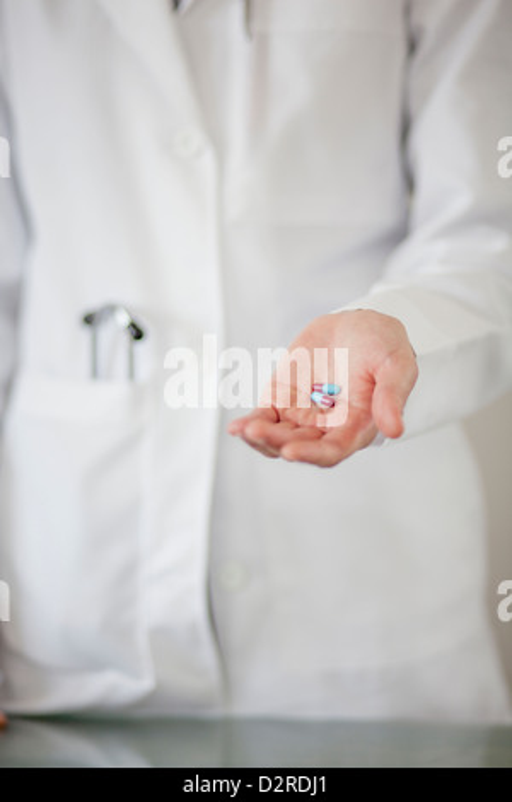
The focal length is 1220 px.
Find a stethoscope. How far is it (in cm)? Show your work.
Position in the image: (122, 325)
Endpoints: (110, 304), (130, 381)
Size in the image = √((130 − 110)² + (381 − 304)²) = 80 px
True size ≈ 7.2 cm
Depth = focal length × true size / size in the image = 1220 × 7.2 / 80 = 109.8 cm
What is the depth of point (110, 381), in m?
1.100
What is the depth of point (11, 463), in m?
1.165
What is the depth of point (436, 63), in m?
1.087
